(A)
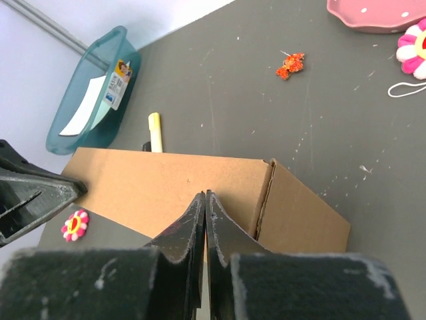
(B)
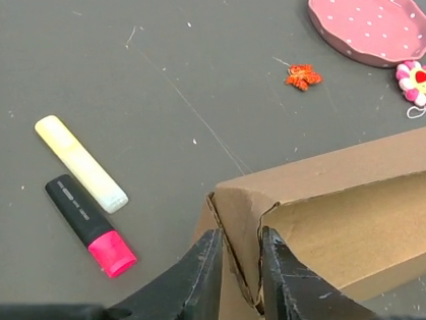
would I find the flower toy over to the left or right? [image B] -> right
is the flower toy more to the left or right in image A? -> left
